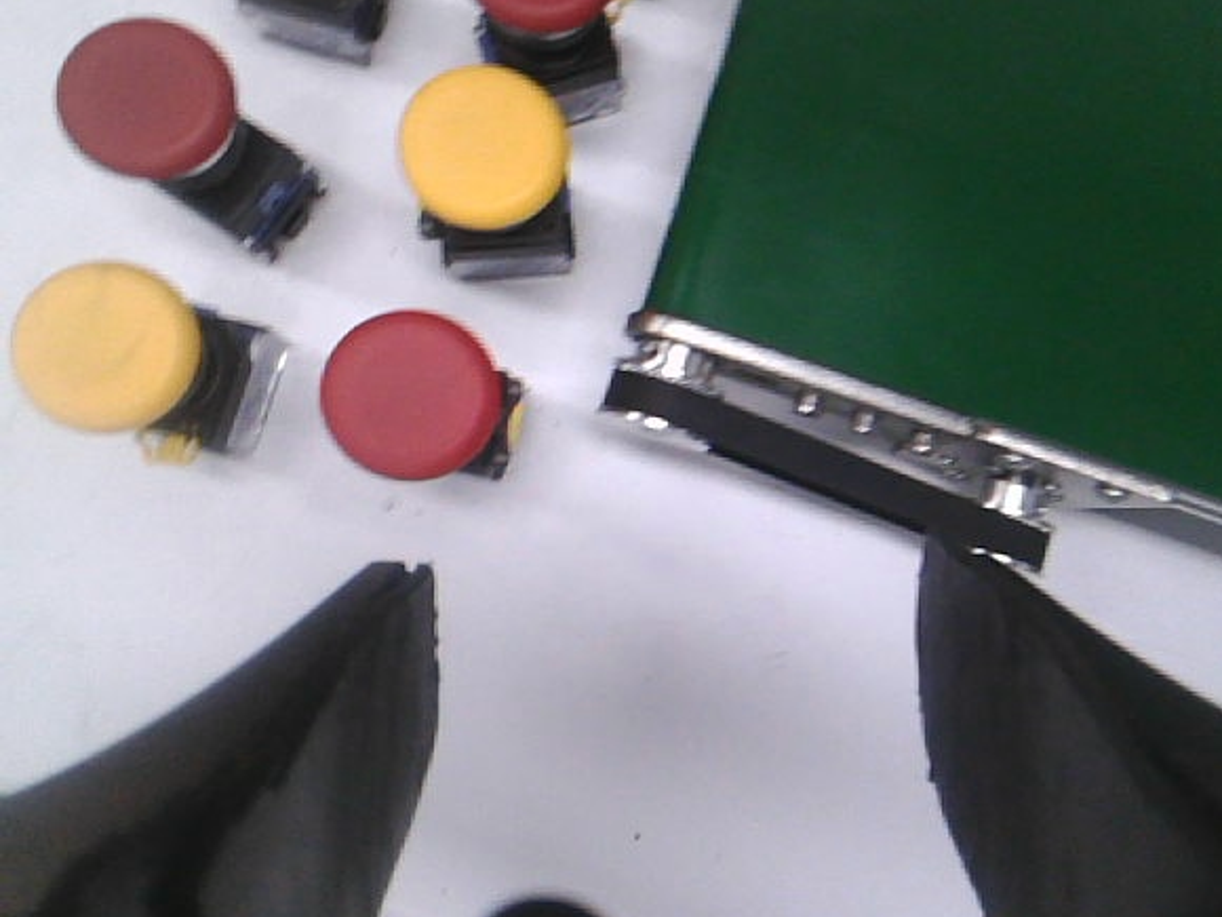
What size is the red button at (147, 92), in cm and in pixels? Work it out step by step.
True size ≈ 3.6 cm
Edges: (147, 20), (147, 178)
Apparent size = 178 - 20 = 158 px
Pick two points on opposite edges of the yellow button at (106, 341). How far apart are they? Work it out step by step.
True size ≈ 3.6 cm
Edges: (106, 262), (106, 428)
Apparent size = 428 - 262 = 166 px
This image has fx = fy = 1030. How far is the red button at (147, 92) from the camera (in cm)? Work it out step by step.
Depth = focal length × true size / apparent size = 1030 × 3.6 / 158 = 23.5 cm
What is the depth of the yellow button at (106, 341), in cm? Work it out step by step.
Depth = focal length × true size / apparent size = 1030 × 3.6 / 166 = 22.3 cm
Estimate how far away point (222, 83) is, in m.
0.231
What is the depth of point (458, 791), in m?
0.283
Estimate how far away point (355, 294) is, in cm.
30.0
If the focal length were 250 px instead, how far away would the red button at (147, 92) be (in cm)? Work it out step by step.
Depth = focal length × true size / apparent size = 250 × 3.6 / 158 = 5.7 cm
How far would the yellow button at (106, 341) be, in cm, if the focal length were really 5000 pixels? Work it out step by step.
Depth = focal length × true size / apparent size = 5000 × 3.6 / 166 = 108.4 cm
